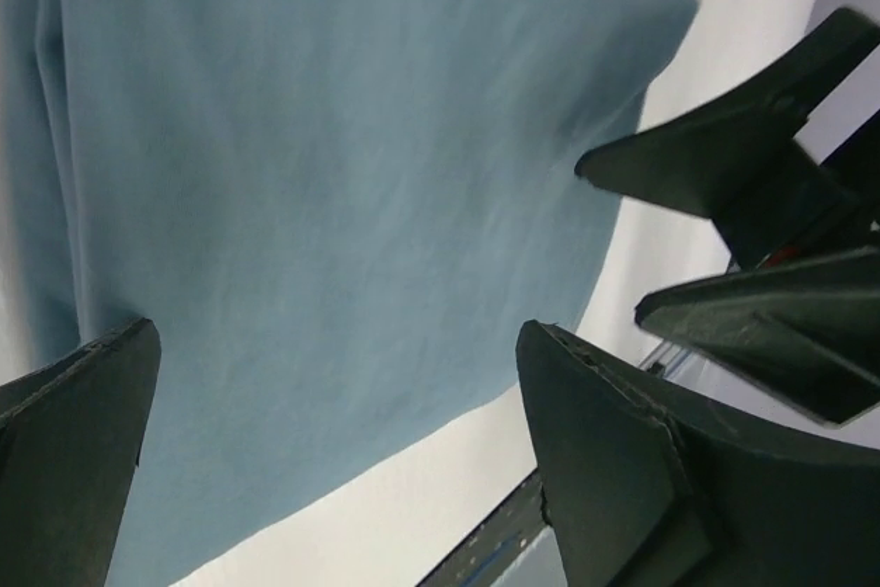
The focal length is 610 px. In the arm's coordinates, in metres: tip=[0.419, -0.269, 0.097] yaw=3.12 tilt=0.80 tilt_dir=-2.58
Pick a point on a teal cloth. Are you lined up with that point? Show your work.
Teal cloth: pixel (315, 91)
Going straight down, the gripper lands at: (225, 247)
Offset right in the picture ≈ 0.036 m
Offset up in the picture ≈ 0.043 m
Picture right, in the arm's axes = (cos(yaw), sin(yaw)) = (cos(3.12), sin(3.12)) = (-1.000, 0.022)
Picture up, in the arm's axes = (-sin(yaw), cos(yaw)) = (-0.022, -1.000)
Move = offset right * picture right + offset up * picture up = 0.036 * (-1.000, 0.022) + 0.043 * (-0.022, -1.000) = (-0.037, -0.042) m
New position = tip + move = (0.419, -0.269) + (-0.037, -0.042) = (0.382, -0.311) m
Length of the move = sqrt((-0.037)^2 + (-0.042)^2) = 0.056 m
Lined up (within 0.02 m)? 0.056 >= 0.02, so no
